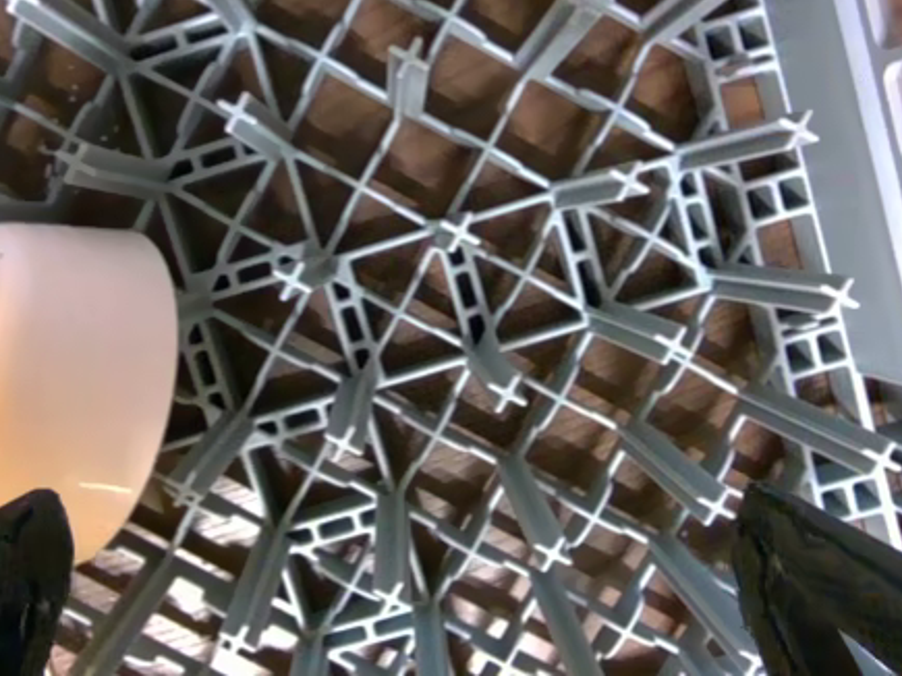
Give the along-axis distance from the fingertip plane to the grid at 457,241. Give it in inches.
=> Around 7.6 inches forward.
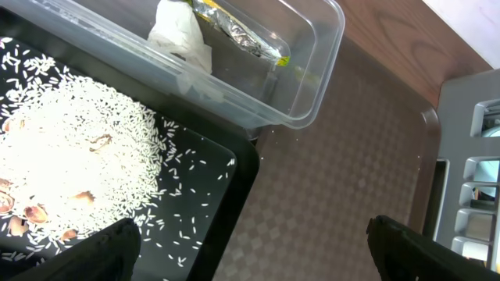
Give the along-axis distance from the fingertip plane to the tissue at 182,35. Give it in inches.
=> Around 7.8 inches forward.
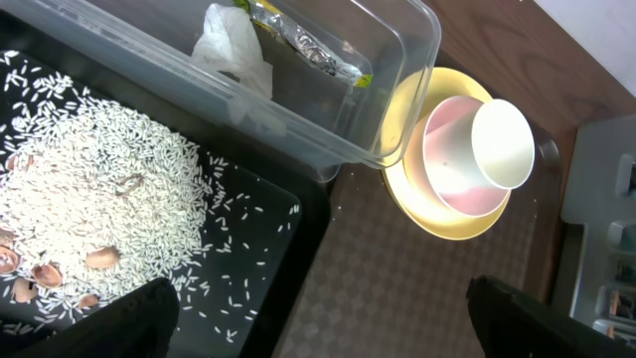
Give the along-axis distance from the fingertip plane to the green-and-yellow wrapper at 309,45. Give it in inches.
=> Around 8.3 inches forward.
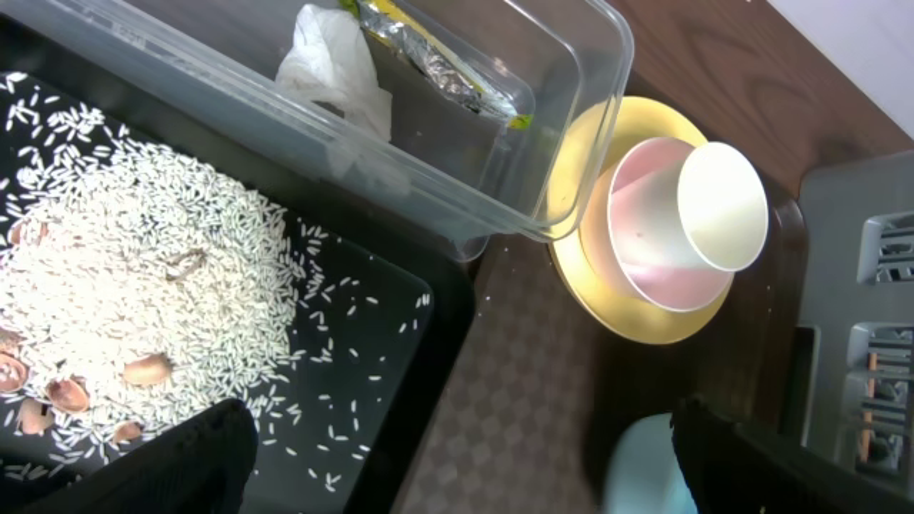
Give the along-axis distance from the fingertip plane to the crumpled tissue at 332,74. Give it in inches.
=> Around 7.9 inches forward.
